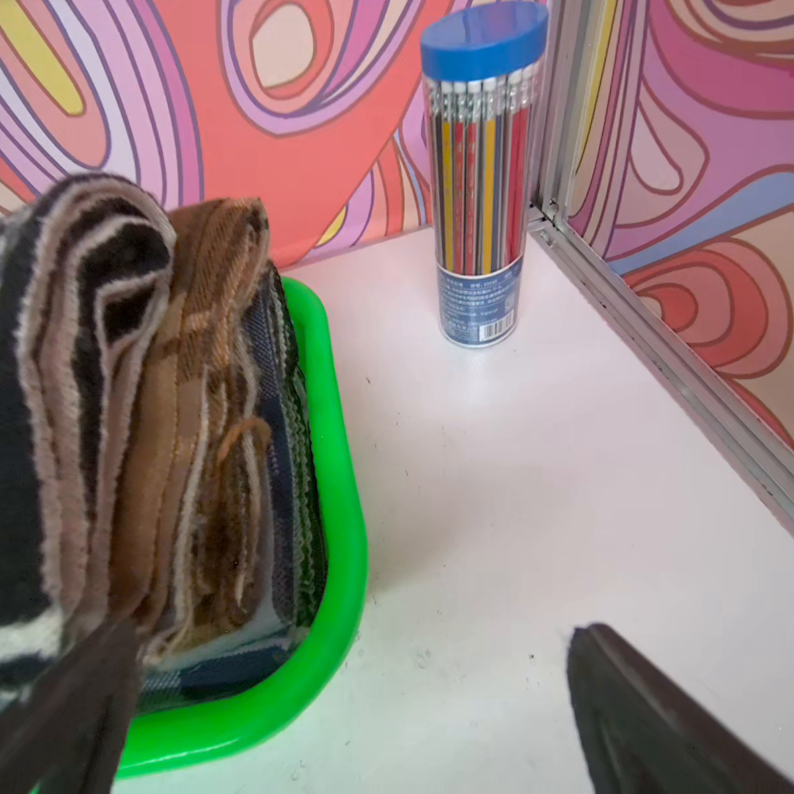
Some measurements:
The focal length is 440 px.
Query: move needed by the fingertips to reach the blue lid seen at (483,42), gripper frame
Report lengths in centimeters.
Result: It's 5.9 cm to the right, 13.8 cm up and 22.0 cm forward.
